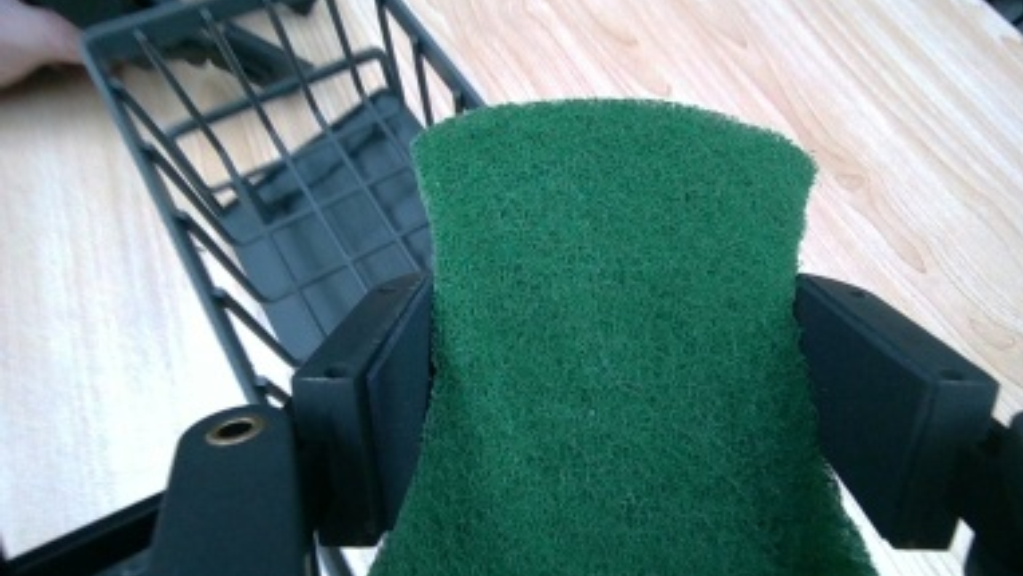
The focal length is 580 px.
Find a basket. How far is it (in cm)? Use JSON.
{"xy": [293, 87], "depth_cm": 22.9}
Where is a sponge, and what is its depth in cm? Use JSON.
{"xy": [625, 491], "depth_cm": 7.6}
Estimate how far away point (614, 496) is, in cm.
7.5
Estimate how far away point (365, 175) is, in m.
0.245
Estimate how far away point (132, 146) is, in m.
0.154
